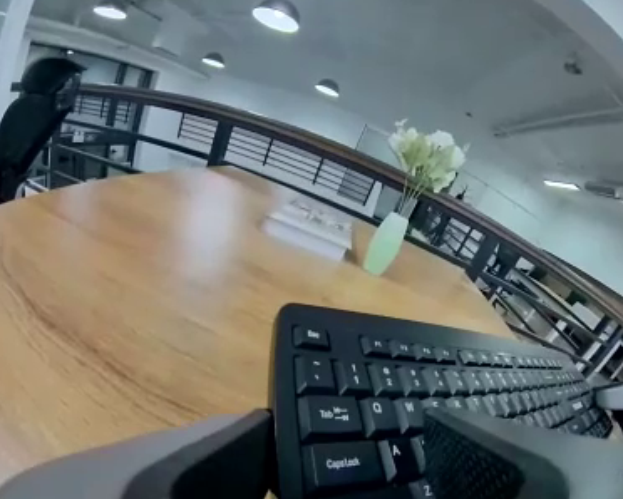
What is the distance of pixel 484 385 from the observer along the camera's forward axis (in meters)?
0.10

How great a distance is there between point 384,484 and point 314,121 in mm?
6729

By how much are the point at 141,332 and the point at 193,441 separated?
0.596 ft

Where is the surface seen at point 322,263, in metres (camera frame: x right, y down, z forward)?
(0.019, 0.026, 0.461)

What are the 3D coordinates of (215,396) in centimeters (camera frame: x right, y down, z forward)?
(-7.7, 10.8, 17.0)

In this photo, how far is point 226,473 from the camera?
0.06 meters

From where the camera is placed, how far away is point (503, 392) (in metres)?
0.11

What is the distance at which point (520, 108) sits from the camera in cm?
343.0

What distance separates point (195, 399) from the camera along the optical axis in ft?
0.53

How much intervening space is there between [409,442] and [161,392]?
17.2cm

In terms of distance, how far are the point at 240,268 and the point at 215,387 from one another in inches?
7.57

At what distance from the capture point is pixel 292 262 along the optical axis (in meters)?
0.43

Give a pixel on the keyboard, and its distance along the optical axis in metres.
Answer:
(389, 419), 0.089 metres

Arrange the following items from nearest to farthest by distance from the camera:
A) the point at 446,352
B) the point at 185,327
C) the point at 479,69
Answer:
the point at 446,352 < the point at 185,327 < the point at 479,69

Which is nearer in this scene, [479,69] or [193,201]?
[193,201]

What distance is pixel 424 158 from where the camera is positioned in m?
0.43

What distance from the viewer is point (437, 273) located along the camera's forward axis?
71.2 centimetres

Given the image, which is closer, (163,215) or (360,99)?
(163,215)
